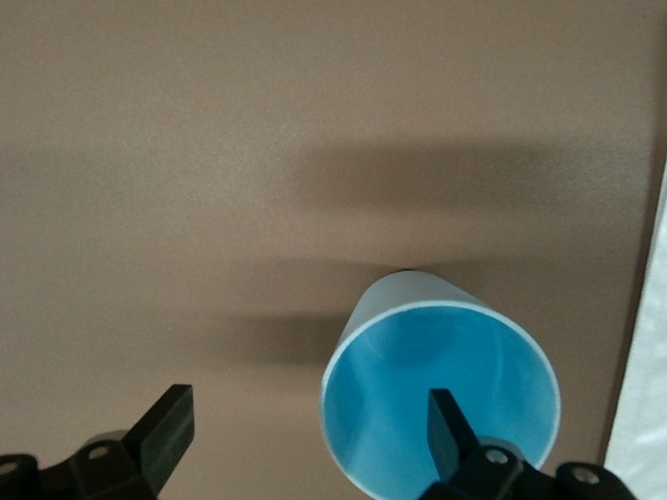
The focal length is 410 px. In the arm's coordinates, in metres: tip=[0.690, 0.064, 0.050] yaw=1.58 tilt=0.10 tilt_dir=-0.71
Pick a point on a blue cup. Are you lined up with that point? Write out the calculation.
Blue cup: at (418, 335)
Spot straight below the gripper: (324, 354)
Offset right in the picture ≈ 0.050 m
Offset up in the picture ≈ 0.011 m
Picture right, in the arm's axes = (cos(yaw), sin(yaw)) = (cos(1.58), sin(1.58)) = (-0.009, 1.000)
Picture up, in the arm's axes = (-sin(yaw), cos(yaw)) = (-1.000, -0.009)
Move = offset right × picture right + offset up × picture up = 0.050 × (-0.009, 1.000) + 0.011 × (-1.000, -0.009) = (-0.011, 0.050) m
New position = tip + move = (0.690, 0.064) + (-0.011, 0.050) = (0.679, 0.114) m
Length of the move = √((-0.011)² + 0.050²) = 0.051 m
Lined up (within 0.02 m)? 0.051 ≥ 0.02, so no
